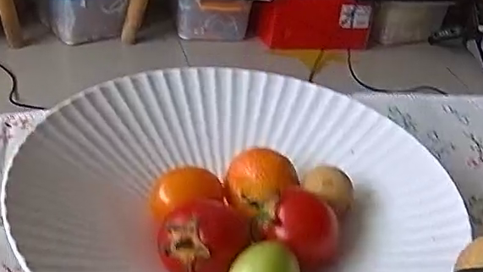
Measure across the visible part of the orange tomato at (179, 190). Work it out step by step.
True size ≈ 3.3 cm
Endpoints: (149, 201), (217, 177)
Apparent size = √((217 - 149)² + (201 - 177)²) = 72 px
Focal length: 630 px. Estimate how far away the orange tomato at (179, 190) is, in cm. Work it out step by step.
Distance from the camera = focal length × true size / apparent size = 630 × 3.3 / 72 = 28.9 cm
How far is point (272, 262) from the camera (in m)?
0.241
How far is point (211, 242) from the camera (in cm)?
24.9
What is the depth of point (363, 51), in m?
1.286
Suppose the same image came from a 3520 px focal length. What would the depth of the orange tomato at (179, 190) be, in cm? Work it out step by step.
Distance from the camera = focal length × true size / apparent size = 3520 × 3.3 / 72 = 161.3 cm
